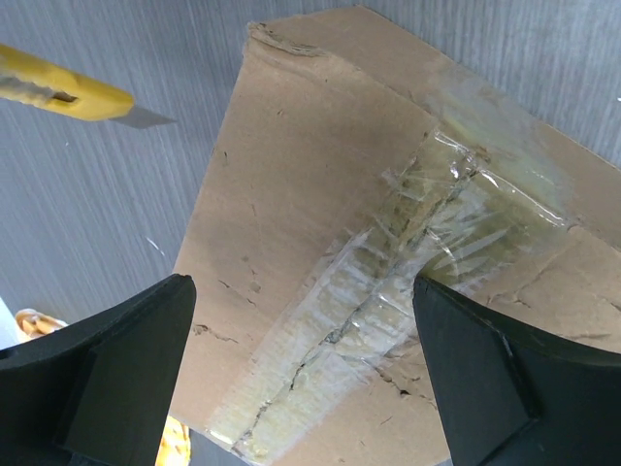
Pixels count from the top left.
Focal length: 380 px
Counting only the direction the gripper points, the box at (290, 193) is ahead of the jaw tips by 2.1cm.
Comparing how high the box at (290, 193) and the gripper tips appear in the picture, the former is higher.
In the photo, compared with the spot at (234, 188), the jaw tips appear lower.
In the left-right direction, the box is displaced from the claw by 0.4cm left.
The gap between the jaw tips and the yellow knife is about 10.8cm.
